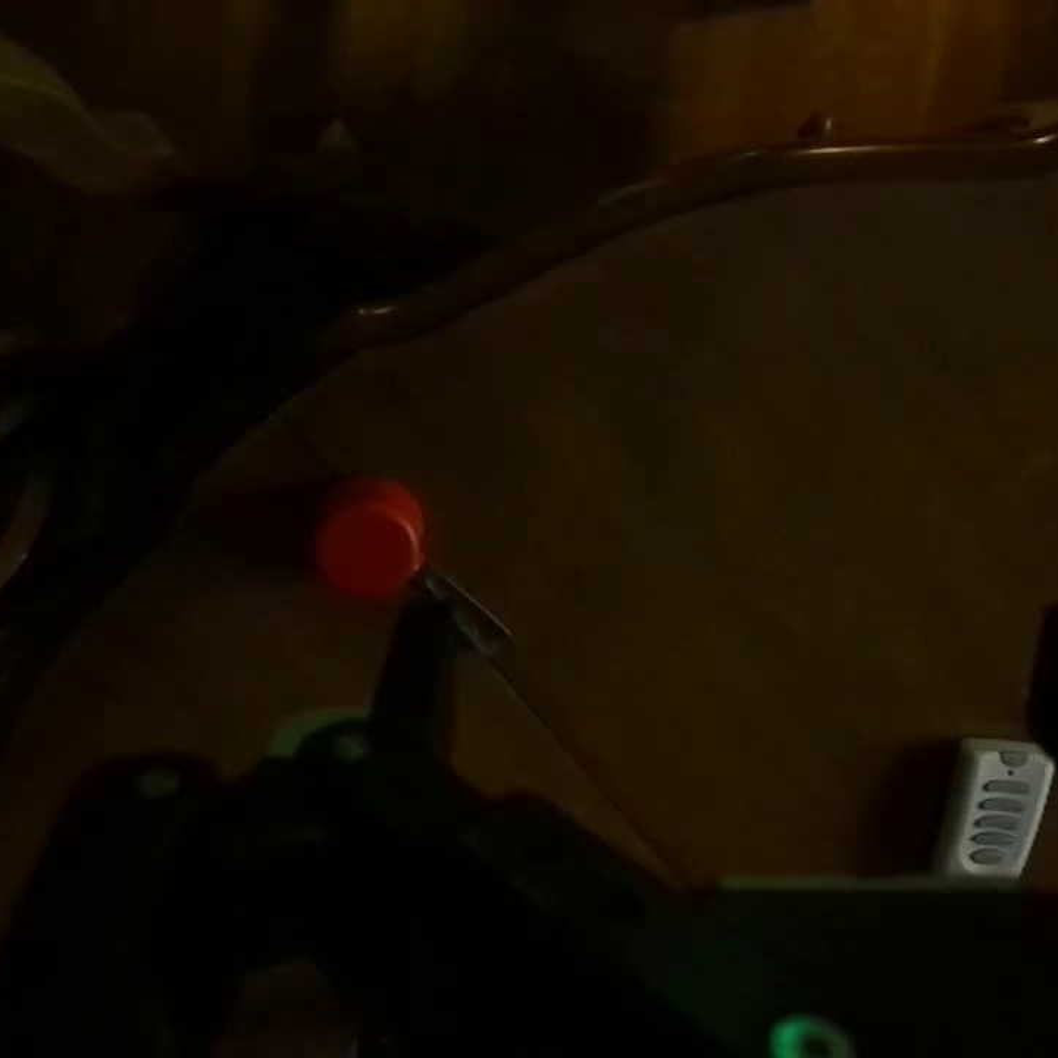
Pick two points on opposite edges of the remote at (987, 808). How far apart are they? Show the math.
True span ≈ 5.0 cm
Edge pixels: (950, 800), (1038, 820)
Span in pixels = √((1038 − 950)² + (820 − 800)²) = 90 px
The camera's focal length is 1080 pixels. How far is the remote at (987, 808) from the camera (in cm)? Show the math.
Depth = focal length × true span / span in pixels = 1080 × 5.0 / 90 = 60.0 cm
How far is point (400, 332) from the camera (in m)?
0.525
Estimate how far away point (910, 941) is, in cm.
8.9
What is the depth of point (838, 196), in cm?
49.9
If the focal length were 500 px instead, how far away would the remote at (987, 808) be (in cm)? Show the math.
Depth = focal length × true span / span in pixels = 500 × 5.0 / 90 = 27.8 cm
